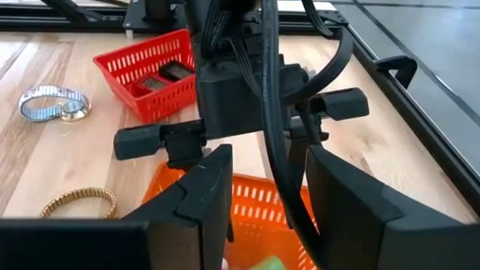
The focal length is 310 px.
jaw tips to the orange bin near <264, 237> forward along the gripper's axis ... 0.14 m
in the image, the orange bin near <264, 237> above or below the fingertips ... below
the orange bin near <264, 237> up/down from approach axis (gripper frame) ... down by 0.17 m
